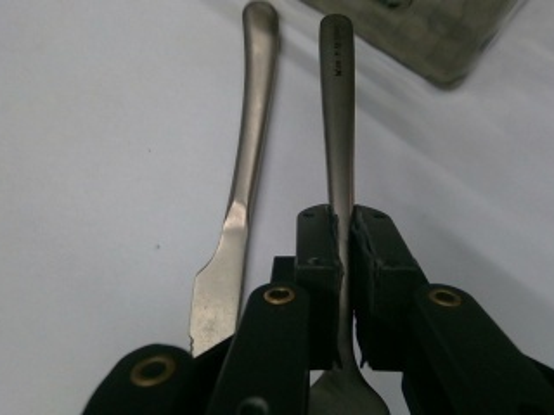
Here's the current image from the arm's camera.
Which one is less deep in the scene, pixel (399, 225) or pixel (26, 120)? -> Pixel (399, 225) sits closer.
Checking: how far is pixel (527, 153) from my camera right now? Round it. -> 16 centimetres from the camera.
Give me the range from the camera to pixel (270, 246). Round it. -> I'd say 17 centimetres.
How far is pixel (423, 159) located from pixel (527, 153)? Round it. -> The distance is about 5 centimetres.
